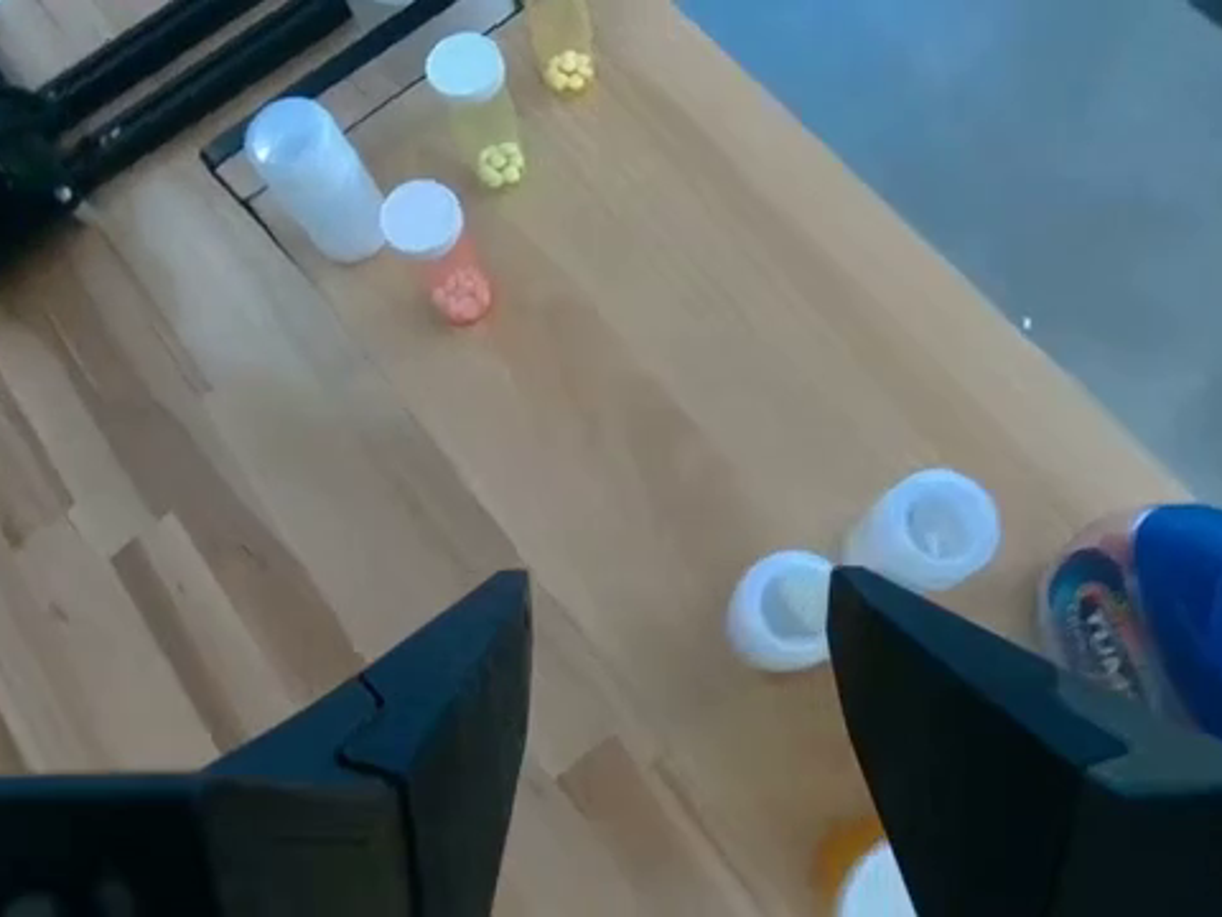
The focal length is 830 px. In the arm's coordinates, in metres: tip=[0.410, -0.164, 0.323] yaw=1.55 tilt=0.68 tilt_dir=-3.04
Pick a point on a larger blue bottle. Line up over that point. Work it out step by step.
Larger blue bottle: at (1210, 625)
Spot straight below the gripper: (700, 679)
Error right in the picture ≈ 0.120 m
Error up in the picture ≈ 0.007 m
Picture right, in the arm's axes = (cos(yaw), sin(yaw)) = (cos(1.55), sin(1.55)) = (0.021, 1.000)
Picture up, in the arm's axes = (-sin(yaw), cos(yaw)) = (-1.000, 0.021)
Move = error right · picture right + error up · picture up = 0.120 · (0.021, 1.000) + 0.007 · (-1.000, 0.021) = (-0.004, 0.120) m
Goal = tip + move = (0.410, -0.164) + (-0.004, 0.120) = (0.406, -0.044) m
Length of the move = √((-0.004)² + 0.120²) = 0.120 m
Already lined up (within 0.02 m)? 0.120 ≥ 0.02, so no
